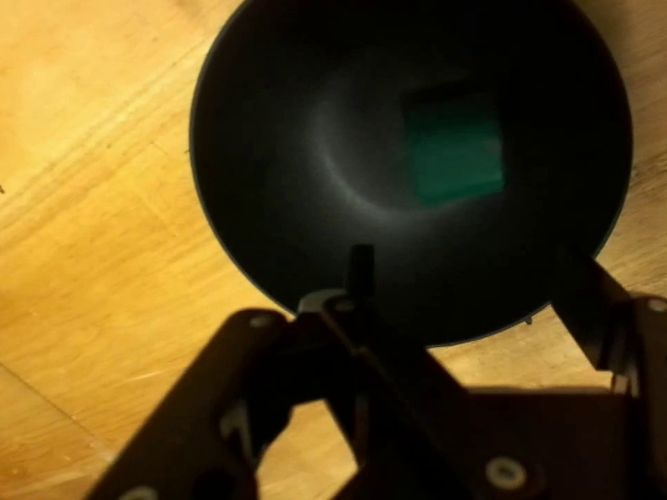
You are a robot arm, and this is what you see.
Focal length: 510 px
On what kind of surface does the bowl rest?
The bowl rests on a light brown wooden surface.
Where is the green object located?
Inside the black bowl
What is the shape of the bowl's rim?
Round
What's the z-distance of the point at (379, 83) from the camera (mm)? Digits only.
242
Which is the far one, the point at (229, 355) or the point at (306, 127)?
point at (306, 127)
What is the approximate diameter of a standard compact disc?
A standard compact disc is approximately 12 centimetres in diameter.
please estimate depth for the black bowl @ (265, 207)
Give it in mm. Digits only.
248
